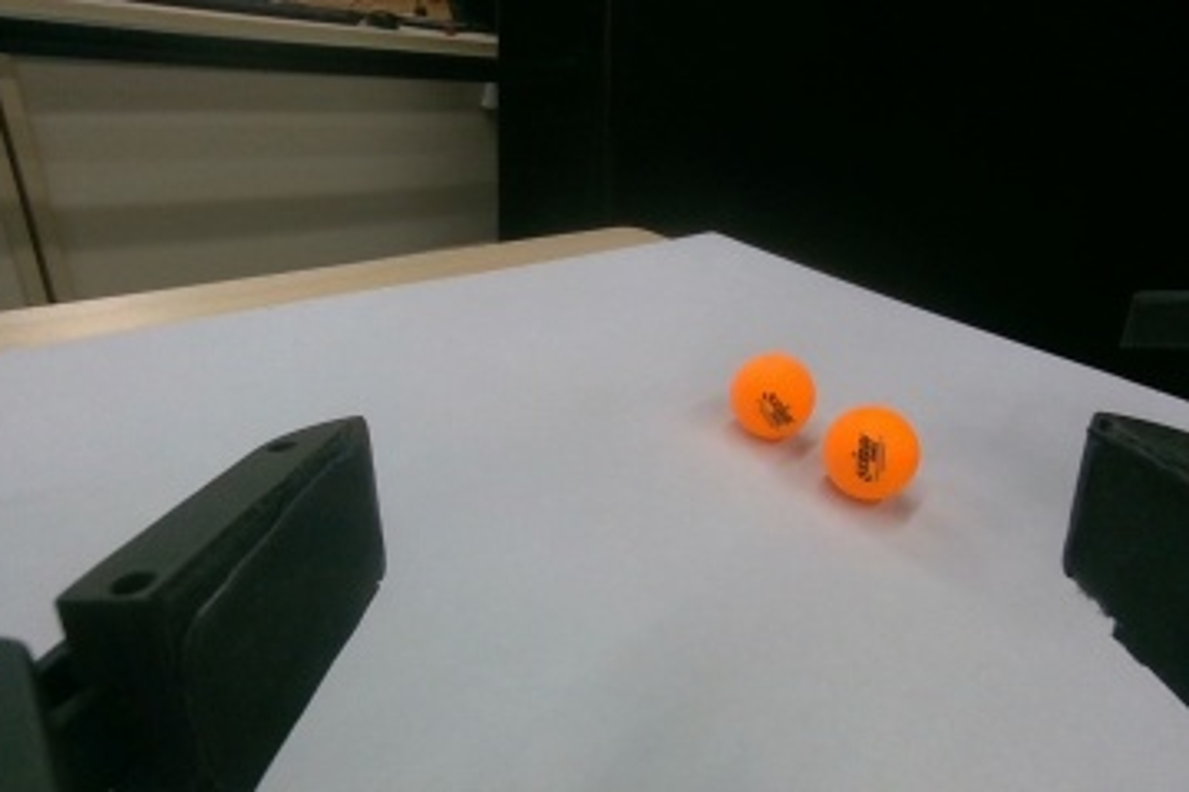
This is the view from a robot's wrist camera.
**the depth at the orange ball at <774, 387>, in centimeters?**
32 cm or so.

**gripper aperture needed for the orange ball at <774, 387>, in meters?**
Somewhere near 0.04 m.

